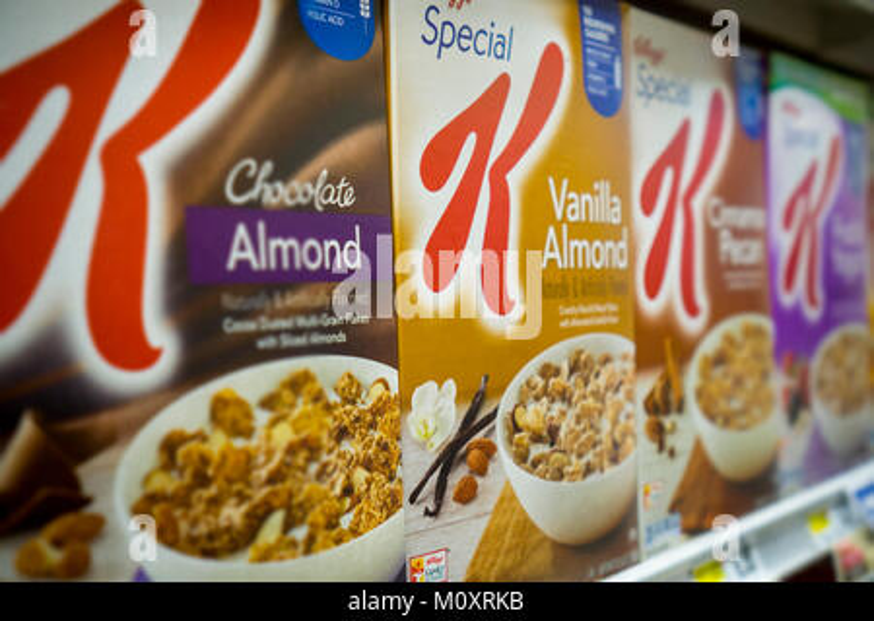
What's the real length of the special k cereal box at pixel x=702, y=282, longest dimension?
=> 29.0 cm
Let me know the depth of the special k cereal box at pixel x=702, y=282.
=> 59.8 cm
